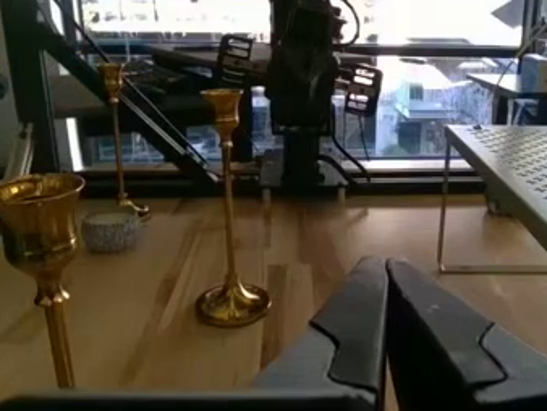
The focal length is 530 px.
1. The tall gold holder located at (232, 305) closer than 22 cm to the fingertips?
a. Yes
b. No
b
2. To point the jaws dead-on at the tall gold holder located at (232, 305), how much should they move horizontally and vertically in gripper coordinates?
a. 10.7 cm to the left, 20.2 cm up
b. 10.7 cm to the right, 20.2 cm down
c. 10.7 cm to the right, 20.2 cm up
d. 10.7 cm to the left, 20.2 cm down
d
